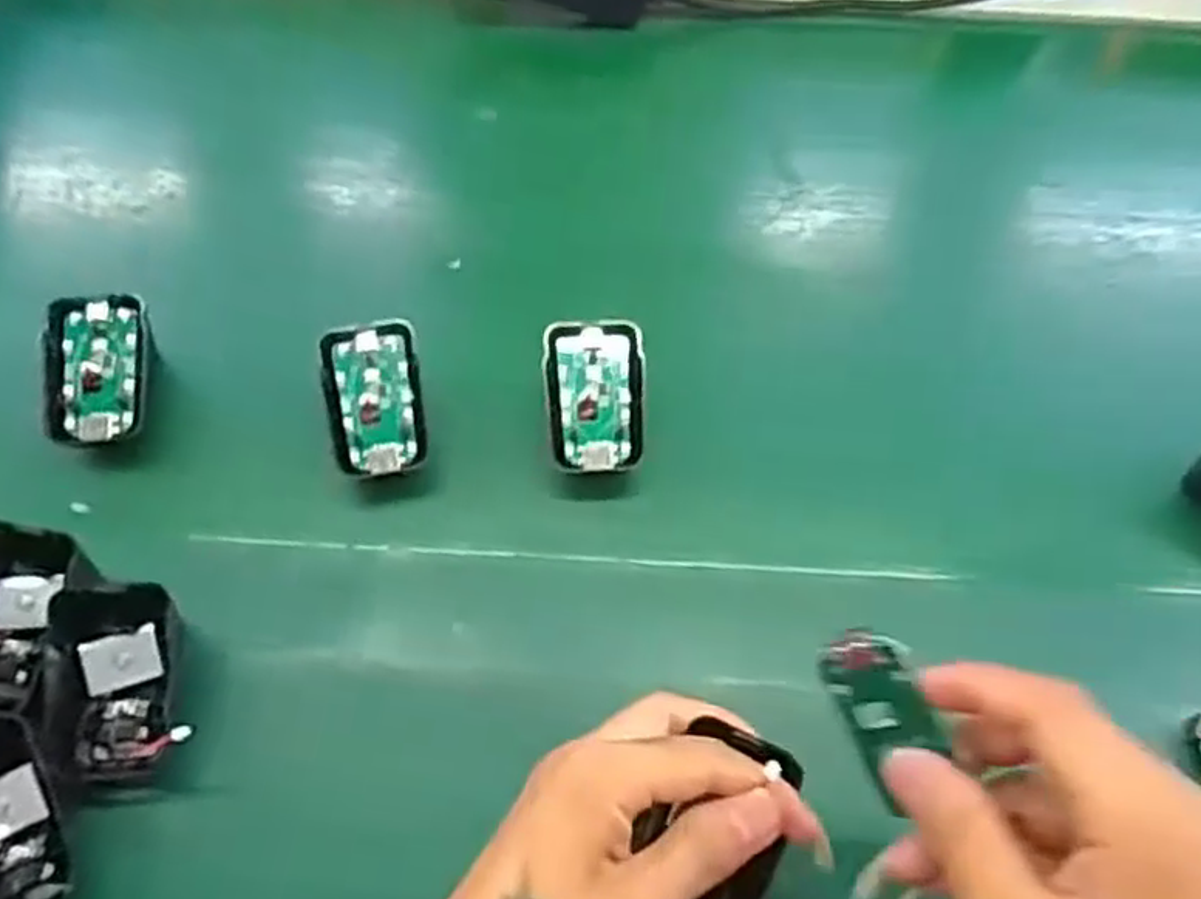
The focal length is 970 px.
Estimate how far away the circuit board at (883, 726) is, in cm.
29.8
